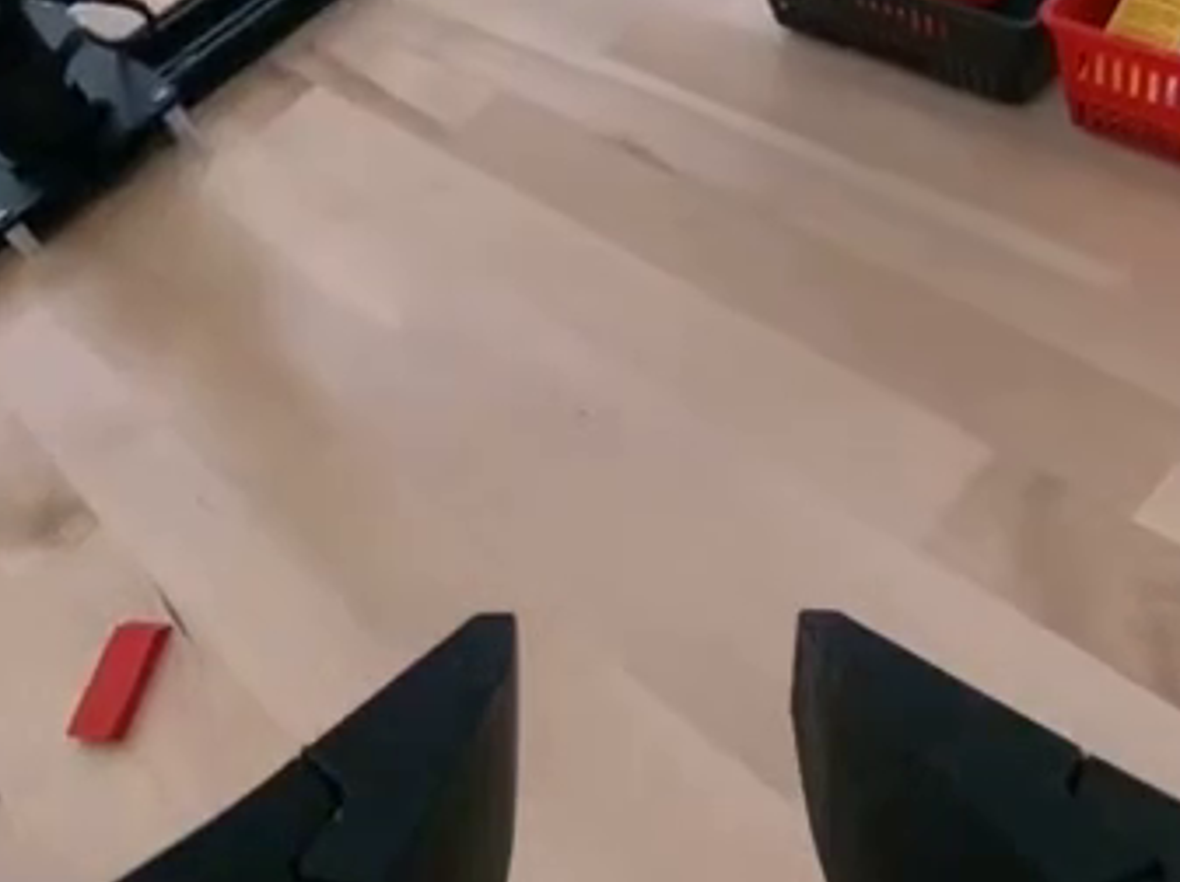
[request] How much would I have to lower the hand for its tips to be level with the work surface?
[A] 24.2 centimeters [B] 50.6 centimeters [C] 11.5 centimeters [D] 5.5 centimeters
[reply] A
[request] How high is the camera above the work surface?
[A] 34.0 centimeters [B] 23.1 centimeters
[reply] A
